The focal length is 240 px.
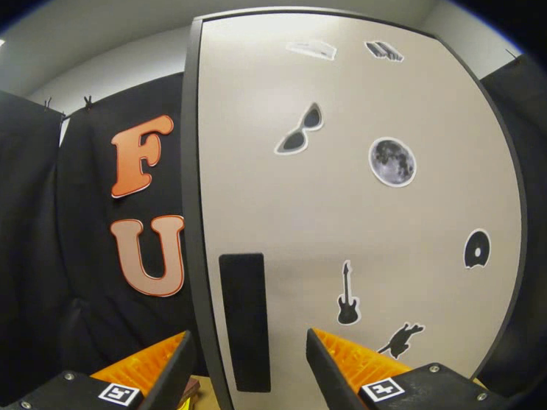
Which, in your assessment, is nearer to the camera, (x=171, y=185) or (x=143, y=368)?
(x=143, y=368)

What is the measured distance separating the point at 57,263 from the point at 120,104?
2.711 ft

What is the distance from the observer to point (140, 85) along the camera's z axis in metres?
0.834

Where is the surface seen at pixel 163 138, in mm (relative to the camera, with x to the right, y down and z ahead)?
(-386, -287, 781)

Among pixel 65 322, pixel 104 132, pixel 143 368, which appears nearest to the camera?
pixel 143 368

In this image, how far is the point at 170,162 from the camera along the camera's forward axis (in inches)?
30.15

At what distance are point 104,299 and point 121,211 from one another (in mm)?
412

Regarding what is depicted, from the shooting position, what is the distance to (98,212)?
0.752 metres

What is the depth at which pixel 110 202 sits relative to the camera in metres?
0.755

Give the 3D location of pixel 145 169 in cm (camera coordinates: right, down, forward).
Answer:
(-44.6, -15.6, 76.2)

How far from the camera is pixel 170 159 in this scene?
2.521 feet

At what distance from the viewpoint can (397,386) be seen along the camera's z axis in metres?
0.056

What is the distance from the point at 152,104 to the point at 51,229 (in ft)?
2.367

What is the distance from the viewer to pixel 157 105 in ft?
2.651

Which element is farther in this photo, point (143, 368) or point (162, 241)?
point (162, 241)

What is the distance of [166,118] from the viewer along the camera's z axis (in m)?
0.769

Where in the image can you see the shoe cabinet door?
(355, 202)

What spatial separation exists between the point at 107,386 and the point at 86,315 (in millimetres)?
1014
